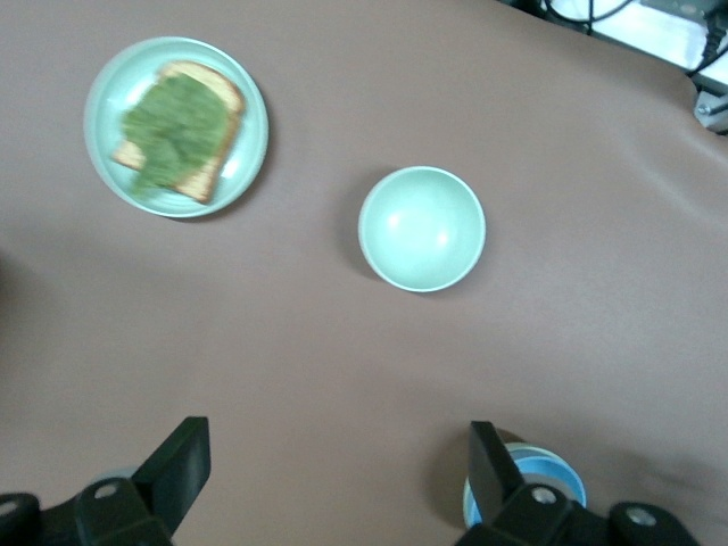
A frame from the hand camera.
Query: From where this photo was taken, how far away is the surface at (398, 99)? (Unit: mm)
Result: 522 mm
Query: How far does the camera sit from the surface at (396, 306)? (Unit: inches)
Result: 21.1 in
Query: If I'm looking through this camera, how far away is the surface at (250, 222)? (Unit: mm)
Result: 526 mm
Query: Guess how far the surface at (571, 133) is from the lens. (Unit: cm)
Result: 52.9 cm
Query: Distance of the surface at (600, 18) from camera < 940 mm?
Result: Yes
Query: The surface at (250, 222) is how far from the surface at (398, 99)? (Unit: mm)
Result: 229 mm
